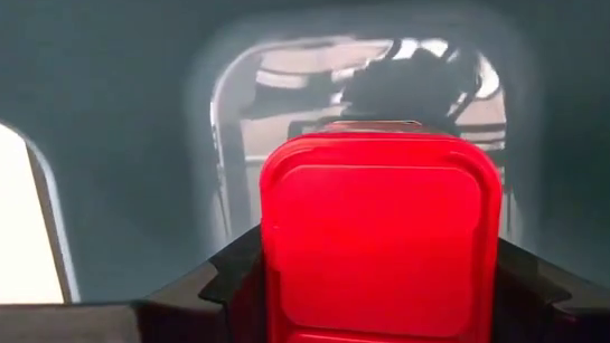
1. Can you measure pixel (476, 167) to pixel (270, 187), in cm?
roughly 4.1 cm
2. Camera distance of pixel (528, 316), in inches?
roughly 2.4 in
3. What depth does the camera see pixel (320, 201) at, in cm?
roughly 7.3 cm
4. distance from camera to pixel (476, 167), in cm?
roughly 6.7 cm
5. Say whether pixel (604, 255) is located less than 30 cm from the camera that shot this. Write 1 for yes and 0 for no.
1
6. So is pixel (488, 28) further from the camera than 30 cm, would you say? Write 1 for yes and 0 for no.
0
